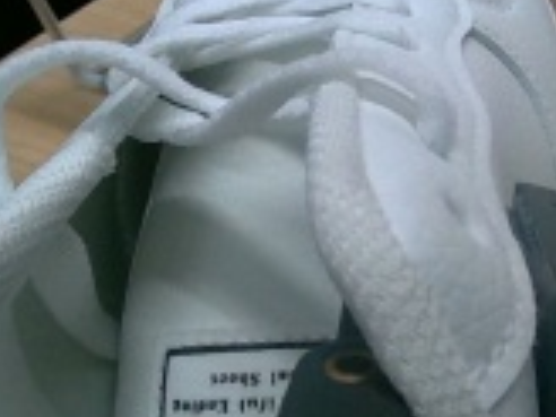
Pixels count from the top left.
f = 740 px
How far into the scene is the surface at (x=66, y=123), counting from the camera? 21.9 in
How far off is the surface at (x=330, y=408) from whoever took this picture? 2.6 in
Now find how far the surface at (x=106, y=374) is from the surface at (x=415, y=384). 2.5 in
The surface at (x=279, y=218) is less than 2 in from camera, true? nope
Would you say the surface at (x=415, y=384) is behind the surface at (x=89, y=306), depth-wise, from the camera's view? nope
